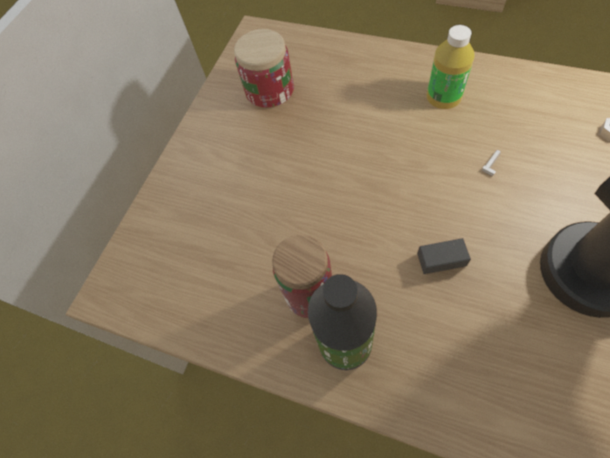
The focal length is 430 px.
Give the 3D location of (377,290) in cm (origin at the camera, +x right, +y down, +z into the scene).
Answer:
(10.0, 8.4, 58.8)

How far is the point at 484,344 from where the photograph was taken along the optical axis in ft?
1.780

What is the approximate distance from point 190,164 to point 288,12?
6.038 feet

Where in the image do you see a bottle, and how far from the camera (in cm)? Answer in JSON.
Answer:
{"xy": [451, 69], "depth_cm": 63.7}

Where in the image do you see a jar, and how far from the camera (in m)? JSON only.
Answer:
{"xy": [264, 67], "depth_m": 0.672}

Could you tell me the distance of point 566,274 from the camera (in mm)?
536

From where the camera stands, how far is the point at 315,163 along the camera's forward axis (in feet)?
2.270

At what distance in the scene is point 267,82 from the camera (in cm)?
69.5

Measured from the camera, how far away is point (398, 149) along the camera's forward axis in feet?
2.252

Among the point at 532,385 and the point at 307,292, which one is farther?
the point at 532,385

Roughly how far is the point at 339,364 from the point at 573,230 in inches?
13.88

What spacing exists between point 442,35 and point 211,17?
3.961 feet

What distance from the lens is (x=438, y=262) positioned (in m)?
0.567

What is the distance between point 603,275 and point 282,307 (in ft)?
1.287

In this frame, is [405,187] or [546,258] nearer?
[546,258]

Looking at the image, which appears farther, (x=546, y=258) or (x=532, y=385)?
(x=546, y=258)

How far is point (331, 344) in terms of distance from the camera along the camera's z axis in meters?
0.416

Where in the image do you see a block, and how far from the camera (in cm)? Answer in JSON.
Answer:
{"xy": [443, 256], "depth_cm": 57.0}

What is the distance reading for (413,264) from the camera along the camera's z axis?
59.9 centimetres

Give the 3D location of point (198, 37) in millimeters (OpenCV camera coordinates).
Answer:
(-552, -999, 2222)
